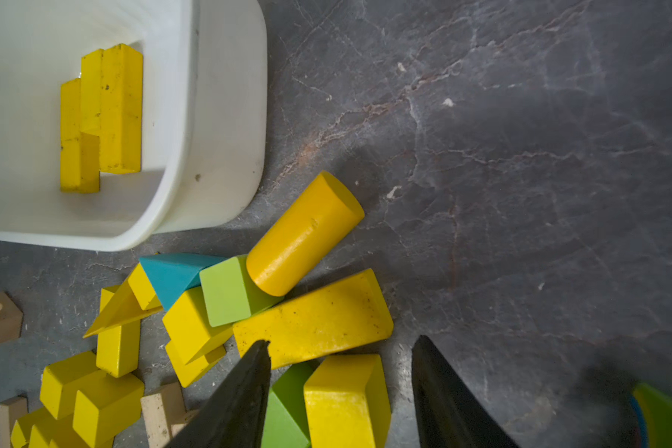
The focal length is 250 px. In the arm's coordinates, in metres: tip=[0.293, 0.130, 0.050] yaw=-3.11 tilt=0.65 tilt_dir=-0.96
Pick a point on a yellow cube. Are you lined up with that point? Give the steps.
Yellow cube: pixel (345, 400)
Going straight down, the gripper lands at: (359, 335)
Offset right in the picture ≈ -0.002 m
Offset up in the picture ≈ -0.021 m
Picture right, in the arm's axes = (cos(yaw), sin(yaw)) = (cos(-3.11), sin(-3.11)) = (-1.000, -0.032)
Picture up, in the arm's axes = (-sin(yaw), cos(yaw)) = (0.032, -1.000)
Move = offset right × picture right + offset up × picture up = -0.002 × (-1.000, -0.032) + (-0.021) × (0.032, -1.000) = (0.001, 0.021) m
New position = tip + move = (0.293, 0.130) + (0.001, 0.021) = (0.294, 0.151) m
Distance to move = √(0.001² + 0.021²) = 0.021 m
Lined up (within 0.02 m)? 0.021 ≥ 0.02, so no
